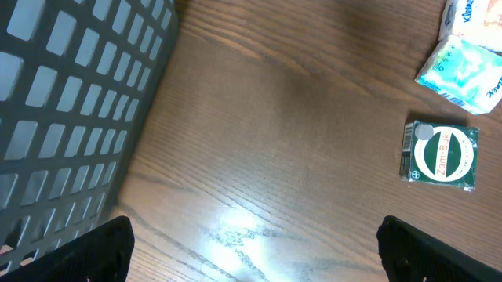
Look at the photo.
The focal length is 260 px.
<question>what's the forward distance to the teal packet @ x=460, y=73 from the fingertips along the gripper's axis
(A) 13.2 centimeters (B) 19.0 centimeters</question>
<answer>B</answer>
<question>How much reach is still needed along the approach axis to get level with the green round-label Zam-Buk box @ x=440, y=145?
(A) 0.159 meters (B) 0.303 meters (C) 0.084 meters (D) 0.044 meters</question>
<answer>A</answer>
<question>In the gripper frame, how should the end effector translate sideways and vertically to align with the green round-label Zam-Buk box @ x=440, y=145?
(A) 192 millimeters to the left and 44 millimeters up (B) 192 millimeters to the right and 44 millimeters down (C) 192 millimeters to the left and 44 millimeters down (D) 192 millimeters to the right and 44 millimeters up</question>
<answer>B</answer>
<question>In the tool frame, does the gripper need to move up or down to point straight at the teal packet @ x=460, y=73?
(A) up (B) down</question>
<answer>A</answer>
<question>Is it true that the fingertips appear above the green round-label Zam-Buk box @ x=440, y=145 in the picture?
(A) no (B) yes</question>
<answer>A</answer>
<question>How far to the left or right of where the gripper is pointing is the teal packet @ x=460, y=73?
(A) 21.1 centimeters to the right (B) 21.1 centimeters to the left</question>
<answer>A</answer>
